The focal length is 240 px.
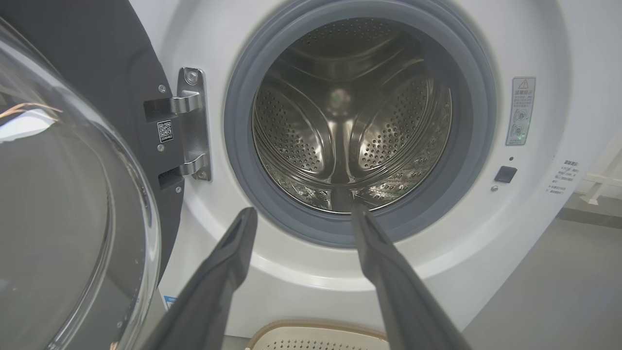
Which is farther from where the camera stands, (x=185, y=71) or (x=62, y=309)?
(x=185, y=71)

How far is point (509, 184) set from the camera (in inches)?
11.97

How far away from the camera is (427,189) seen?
1.111ft

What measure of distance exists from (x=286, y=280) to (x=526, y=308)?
0.735 m

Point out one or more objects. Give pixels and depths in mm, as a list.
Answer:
- steel drum (340, 121): 599 mm
- grey-blue gasket (243, 146): 288 mm

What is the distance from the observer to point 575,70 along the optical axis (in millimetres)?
222

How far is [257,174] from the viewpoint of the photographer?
315 millimetres

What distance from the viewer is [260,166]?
32.2cm

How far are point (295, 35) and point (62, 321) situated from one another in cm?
31.4

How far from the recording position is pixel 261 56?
0.789 feet

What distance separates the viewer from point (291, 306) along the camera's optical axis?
1.363 ft

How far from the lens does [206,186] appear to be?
12.52 inches

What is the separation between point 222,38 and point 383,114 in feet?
1.416

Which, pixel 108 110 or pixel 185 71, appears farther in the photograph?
pixel 185 71

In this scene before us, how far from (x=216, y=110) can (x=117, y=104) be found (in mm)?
103

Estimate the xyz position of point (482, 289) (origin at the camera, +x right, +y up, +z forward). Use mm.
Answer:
(280, -198, 382)

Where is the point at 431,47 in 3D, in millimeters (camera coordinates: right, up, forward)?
(125, 123, 244)

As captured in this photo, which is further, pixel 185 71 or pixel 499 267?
pixel 499 267
